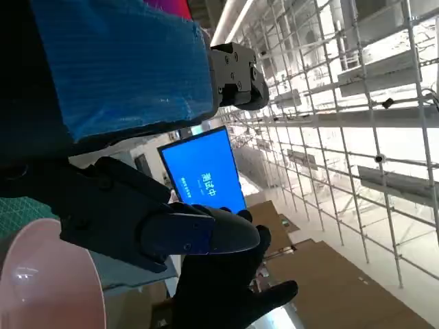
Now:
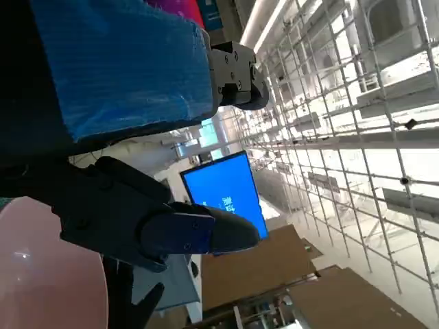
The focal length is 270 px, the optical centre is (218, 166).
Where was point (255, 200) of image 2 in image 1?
[235, 177]
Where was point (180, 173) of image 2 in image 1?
[158, 149]
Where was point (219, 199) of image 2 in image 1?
[198, 175]
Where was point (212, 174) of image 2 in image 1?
[192, 150]
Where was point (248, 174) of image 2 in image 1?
[228, 151]
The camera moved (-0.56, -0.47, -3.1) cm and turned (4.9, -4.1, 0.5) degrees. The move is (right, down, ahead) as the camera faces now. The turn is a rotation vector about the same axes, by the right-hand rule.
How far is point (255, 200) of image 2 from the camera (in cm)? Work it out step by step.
In image 1: (235, 177)
Lens distortion: small
Without the rotation = (235, 177) rotated by (-4.9, 4.1, -0.5) degrees = (255, 200)
Parallax in x = 255 − 255 = 0 px, too small to triangulate
Depth by eye ≈ 151.8 cm
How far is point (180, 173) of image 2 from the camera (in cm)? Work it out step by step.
In image 1: (158, 149)
Lens distortion: small
Without the rotation = (158, 149) rotated by (-4.9, 4.1, -0.5) degrees = (178, 173)
Parallax in x = 178 − 180 = -2 px, too small to triangulate
Depth by eye ≈ 139.4 cm
